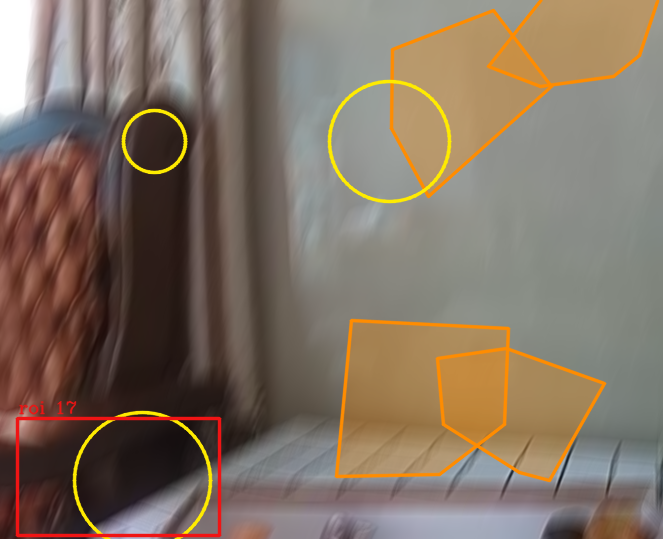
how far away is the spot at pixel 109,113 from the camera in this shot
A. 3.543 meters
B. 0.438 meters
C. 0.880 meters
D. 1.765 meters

C. 0.880 meters

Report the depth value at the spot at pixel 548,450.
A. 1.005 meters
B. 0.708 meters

B. 0.708 meters

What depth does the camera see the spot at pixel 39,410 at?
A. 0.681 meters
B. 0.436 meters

A. 0.681 meters

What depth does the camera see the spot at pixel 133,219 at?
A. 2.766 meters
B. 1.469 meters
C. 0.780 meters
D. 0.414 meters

C. 0.780 meters

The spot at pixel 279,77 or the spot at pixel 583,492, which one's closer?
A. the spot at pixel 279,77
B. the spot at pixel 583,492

B. the spot at pixel 583,492

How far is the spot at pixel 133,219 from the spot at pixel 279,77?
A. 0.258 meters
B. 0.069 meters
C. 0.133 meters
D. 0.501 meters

A. 0.258 meters

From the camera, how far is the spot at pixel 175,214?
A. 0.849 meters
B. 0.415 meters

A. 0.849 meters

